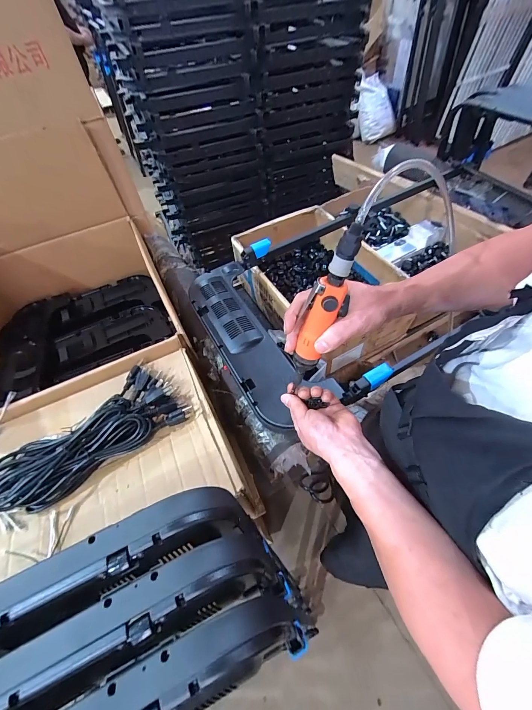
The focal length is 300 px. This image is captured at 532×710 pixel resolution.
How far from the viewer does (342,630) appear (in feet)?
3.50

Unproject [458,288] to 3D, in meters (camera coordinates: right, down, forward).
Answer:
(0.266, -0.092, 0.412)

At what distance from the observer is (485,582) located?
0.30 m

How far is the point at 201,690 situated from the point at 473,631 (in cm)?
25.5

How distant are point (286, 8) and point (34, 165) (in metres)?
1.27

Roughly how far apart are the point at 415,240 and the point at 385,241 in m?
0.11

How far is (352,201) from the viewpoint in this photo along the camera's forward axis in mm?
1143

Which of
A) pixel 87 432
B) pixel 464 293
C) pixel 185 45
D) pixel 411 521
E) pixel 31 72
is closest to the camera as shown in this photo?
pixel 411 521

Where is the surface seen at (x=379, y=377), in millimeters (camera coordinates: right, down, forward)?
(221, 44, 581)

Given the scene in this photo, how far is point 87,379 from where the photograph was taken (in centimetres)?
61.7

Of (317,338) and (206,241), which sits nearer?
(317,338)

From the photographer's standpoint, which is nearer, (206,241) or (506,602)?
(506,602)

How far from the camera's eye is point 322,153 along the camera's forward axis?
5.266 feet

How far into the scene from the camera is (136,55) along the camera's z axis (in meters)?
1.17

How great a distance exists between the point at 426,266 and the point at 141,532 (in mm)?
1083

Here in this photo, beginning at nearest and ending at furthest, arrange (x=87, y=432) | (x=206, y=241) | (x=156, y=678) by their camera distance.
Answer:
(x=156, y=678) → (x=87, y=432) → (x=206, y=241)

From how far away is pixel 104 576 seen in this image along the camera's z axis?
0.33 metres

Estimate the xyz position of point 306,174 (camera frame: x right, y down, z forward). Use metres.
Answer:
(0.223, -1.005, 1.658)

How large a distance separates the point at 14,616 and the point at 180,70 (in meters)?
1.76

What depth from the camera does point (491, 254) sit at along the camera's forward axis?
1.302 ft

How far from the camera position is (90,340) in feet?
2.90

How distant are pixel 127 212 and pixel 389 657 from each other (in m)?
1.73

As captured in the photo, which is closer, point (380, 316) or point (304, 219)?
point (380, 316)
